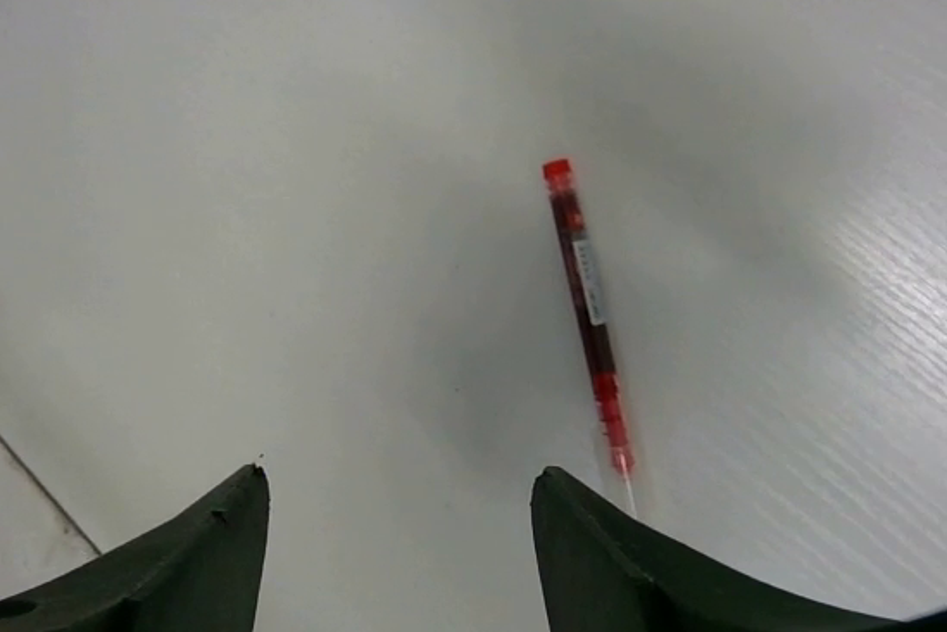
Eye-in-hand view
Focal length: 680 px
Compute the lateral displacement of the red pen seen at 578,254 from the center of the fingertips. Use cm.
right by 6.1 cm
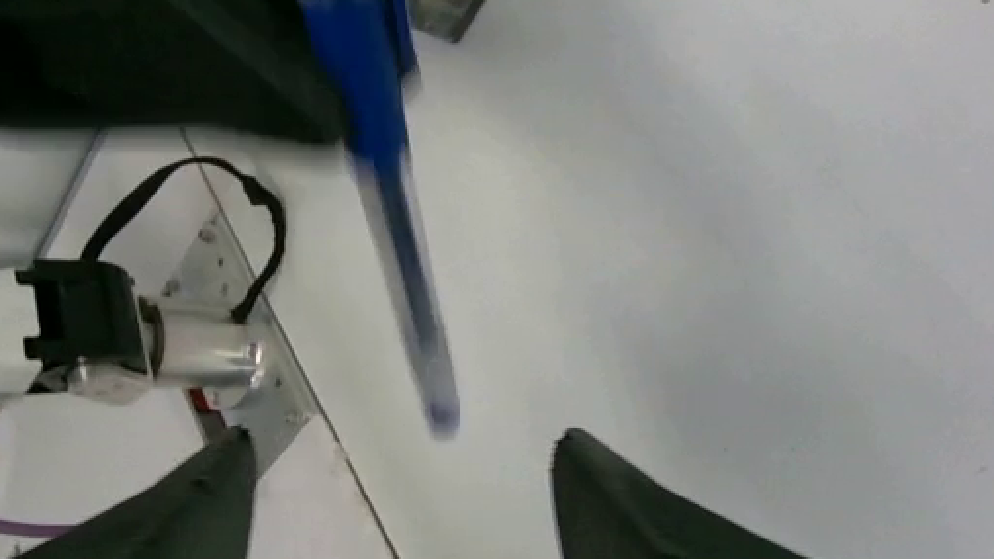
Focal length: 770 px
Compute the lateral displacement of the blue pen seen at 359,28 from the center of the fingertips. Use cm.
left by 0.5 cm
